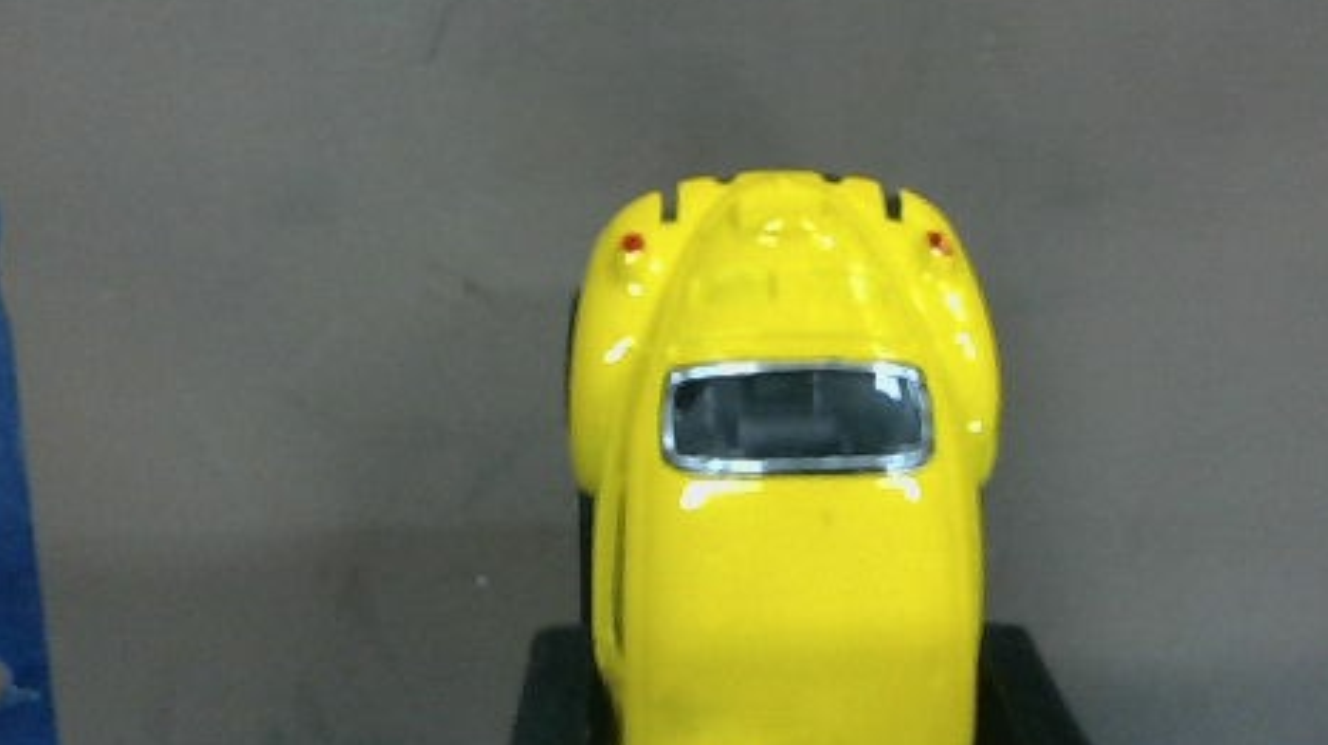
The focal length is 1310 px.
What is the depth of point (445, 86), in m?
0.173
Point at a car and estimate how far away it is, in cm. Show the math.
Position in the image: (780, 331)
Edge pixels: (590, 541), (979, 541)
Span in pixels = 979 - 590 = 389 px
Actual span ≈ 3.8 cm
Distance = focal length × actual span / span in pixels = 1310 × 3.8 / 389 = 12.8 cm
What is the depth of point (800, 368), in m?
0.127
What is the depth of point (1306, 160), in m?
0.179
